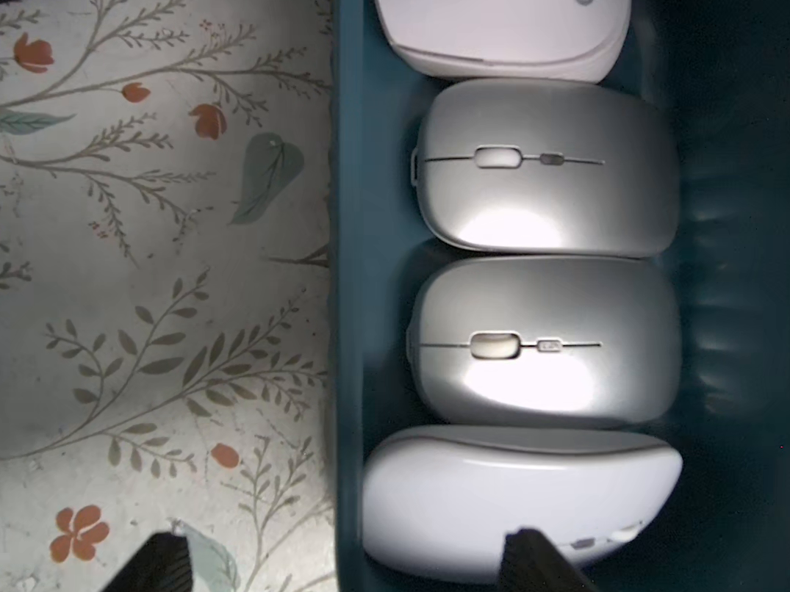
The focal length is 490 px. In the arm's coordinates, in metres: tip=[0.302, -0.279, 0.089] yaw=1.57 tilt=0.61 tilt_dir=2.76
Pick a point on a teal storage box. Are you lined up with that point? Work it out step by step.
Teal storage box: pixel (738, 586)
Spot straight below the gripper: (324, 529)
Error right in the picture: about 0.137 m
Error up in the picture: about -0.036 m
Picture right, in the arm's axes = (cos(yaw), sin(yaw)) = (cos(1.57), sin(1.57)) = (0.001, 1.000)
Picture up, in the arm's axes = (-sin(yaw), cos(yaw)) = (-1.000, 0.001)
Move = error right * picture right + error up * picture up = 0.137 * (0.001, 1.000) + (-0.036) * (-1.000, 0.001) = (0.036, 0.137) m
New position = tip + move = (0.302, -0.279) + (0.036, 0.137) = (0.338, -0.142) m
Distance to move = sqrt(0.036^2 + 0.137^2) = 0.142 m
Lined up (within 0.02 m)? 0.142 >= 0.02, so no
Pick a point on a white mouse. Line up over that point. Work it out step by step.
White mouse: pixel (459, 485)
Spot straight below the gripper: (324, 529)
Error right in the picture: about 0.048 m
Error up in the picture: about -0.004 m
Picture right, in the arm's axes = (cos(yaw), sin(yaw)) = (cos(1.57), sin(1.57)) = (0.001, 1.000)
Picture up, in the arm's axes = (-sin(yaw), cos(yaw)) = (-1.000, 0.001)
Move = error right * picture right + error up * picture up = 0.048 * (0.001, 1.000) + (-0.004) * (-1.000, 0.001) = (0.004, 0.048) m
New position = tip + move = (0.302, -0.279) + (0.004, 0.048) = (0.306, -0.231) m
Distance to move = sqrt(0.004^2 + 0.048^2) = 0.048 m
Lined up to begin with (within 0.02 m)? 0.048 >= 0.02, so no
